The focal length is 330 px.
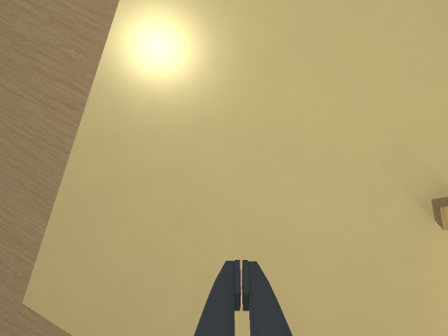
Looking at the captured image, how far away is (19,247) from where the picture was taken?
1.763 meters

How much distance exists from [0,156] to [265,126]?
1724 mm

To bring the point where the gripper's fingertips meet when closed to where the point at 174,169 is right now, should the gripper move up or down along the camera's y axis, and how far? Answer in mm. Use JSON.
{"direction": "up", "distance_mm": 41}

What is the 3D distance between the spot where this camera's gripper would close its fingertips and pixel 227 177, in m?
0.260

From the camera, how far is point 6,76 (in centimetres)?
152.3

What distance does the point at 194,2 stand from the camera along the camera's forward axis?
1.171ft

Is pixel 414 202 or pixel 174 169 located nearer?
pixel 414 202

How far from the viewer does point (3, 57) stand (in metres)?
1.501

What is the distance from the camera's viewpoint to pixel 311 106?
35.3 cm

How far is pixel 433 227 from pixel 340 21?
0.774ft

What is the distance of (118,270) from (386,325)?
1.168 ft

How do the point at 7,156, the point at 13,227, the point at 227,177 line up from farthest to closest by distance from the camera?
the point at 13,227 → the point at 7,156 → the point at 227,177

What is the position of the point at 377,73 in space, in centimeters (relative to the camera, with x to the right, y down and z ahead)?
(15.3, -9.5, 33.0)

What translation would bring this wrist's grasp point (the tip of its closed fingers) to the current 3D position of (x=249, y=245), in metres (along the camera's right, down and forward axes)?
(0.024, 0.054, 0.273)

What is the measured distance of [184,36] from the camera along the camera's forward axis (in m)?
0.369

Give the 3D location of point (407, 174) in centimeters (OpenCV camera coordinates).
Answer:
(19.2, 0.7, 34.6)

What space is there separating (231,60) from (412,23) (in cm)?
17.8

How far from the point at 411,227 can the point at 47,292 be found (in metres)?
0.522

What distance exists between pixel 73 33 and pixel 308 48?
4.421 ft

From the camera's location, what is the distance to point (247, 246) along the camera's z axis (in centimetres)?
41.2

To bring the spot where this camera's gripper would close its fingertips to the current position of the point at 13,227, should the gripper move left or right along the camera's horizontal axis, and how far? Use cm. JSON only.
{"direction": "left", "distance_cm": 111.4}

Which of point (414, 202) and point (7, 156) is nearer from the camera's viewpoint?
point (414, 202)

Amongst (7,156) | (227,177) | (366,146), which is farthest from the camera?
(7,156)

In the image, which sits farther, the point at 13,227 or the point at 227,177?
the point at 13,227

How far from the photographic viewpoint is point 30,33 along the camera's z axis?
143.8cm

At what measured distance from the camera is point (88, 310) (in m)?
0.505

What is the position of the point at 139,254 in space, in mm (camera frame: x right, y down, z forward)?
(-116, 119, 456)
